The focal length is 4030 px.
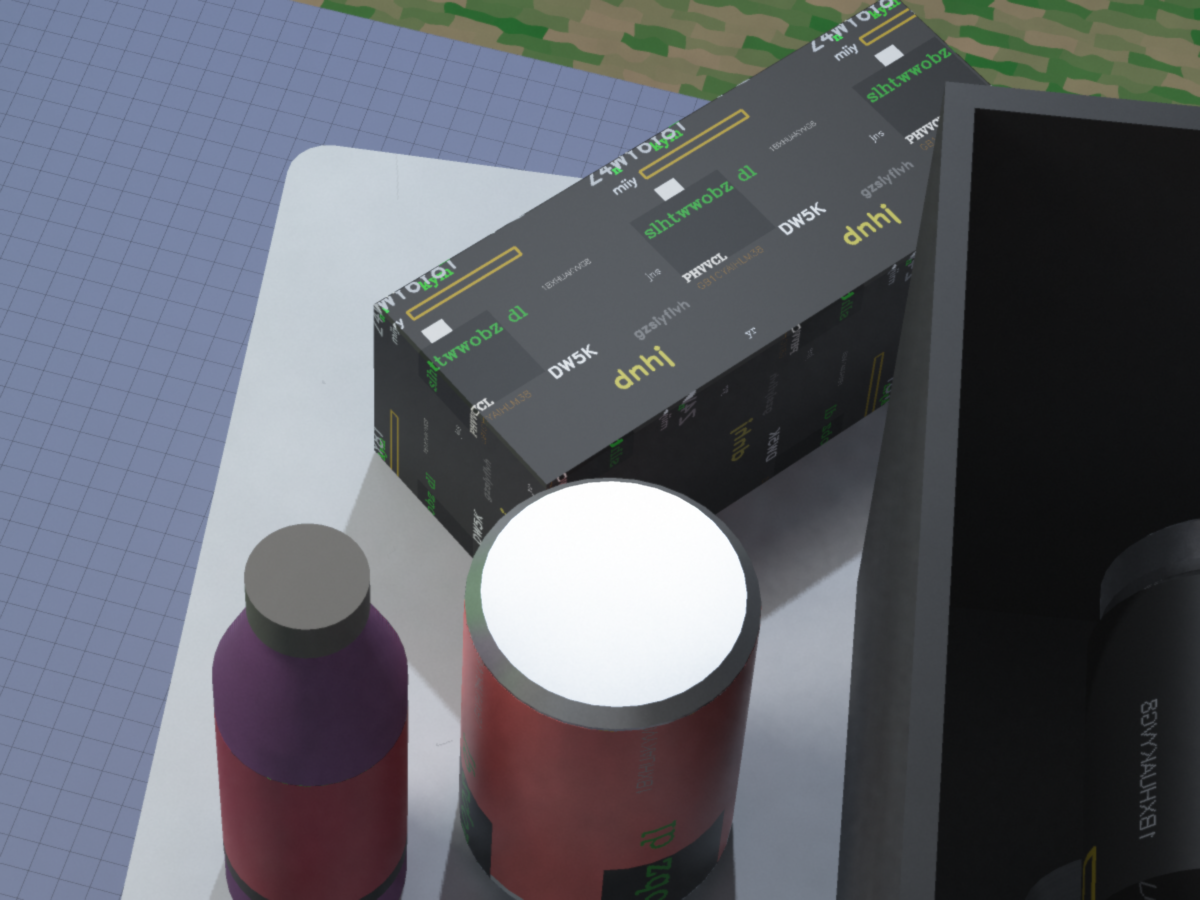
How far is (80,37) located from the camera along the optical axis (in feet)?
4.06

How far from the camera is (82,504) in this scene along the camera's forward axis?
113.9 centimetres

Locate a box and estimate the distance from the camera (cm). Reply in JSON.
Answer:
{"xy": [679, 294], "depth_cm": 110.0}

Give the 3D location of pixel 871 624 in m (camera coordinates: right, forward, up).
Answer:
(0.070, 1.039, -0.045)

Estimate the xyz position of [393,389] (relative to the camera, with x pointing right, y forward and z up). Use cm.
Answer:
(-5.7, 111.6, 1.7)

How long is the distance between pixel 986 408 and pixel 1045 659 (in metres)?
0.10

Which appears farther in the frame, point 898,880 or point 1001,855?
point 1001,855

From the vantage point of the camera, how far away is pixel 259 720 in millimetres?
978

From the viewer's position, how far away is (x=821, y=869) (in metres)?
1.08

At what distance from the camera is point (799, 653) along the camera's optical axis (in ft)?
3.68

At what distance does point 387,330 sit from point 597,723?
0.532 feet

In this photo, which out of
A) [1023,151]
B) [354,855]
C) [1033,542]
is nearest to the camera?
[1023,151]

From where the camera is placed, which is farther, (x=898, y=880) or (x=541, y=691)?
(x=541, y=691)

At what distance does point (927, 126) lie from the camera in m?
1.14

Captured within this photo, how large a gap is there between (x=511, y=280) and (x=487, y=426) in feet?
0.16

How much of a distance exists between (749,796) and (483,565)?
0.13 metres

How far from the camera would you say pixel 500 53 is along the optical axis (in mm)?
1240

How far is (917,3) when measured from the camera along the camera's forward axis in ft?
7.18
